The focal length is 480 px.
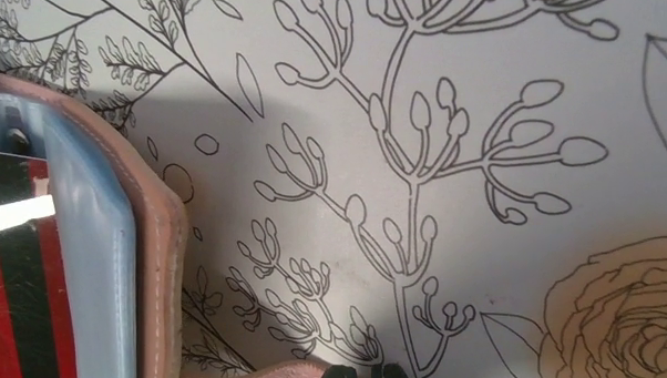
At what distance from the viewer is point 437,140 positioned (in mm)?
73

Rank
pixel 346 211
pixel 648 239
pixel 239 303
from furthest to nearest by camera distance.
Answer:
pixel 239 303, pixel 346 211, pixel 648 239

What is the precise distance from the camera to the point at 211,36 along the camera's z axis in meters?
0.089

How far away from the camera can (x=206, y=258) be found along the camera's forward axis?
109 mm

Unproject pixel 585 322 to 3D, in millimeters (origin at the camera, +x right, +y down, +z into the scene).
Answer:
(38, 20, 69)

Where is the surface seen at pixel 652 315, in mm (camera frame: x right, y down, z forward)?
(45, 18, 64)

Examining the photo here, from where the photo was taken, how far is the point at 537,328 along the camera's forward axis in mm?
73

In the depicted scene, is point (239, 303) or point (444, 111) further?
point (239, 303)

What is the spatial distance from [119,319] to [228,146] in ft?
0.135

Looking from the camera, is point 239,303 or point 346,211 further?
point 239,303

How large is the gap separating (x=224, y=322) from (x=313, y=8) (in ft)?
0.241

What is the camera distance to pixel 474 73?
6.7 cm

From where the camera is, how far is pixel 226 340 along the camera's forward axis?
11.4 centimetres

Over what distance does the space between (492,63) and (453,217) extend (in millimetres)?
24

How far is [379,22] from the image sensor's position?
0.236 feet

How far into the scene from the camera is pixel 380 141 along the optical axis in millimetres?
78

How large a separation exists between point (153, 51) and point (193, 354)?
75 millimetres

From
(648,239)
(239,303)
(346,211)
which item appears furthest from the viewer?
(239,303)

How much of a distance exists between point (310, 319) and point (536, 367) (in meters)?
0.045

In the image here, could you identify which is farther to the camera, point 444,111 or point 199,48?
point 199,48

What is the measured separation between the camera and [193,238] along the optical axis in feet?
0.357

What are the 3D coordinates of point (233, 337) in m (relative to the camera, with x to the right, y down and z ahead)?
(-0.024, 0.035, 0.113)
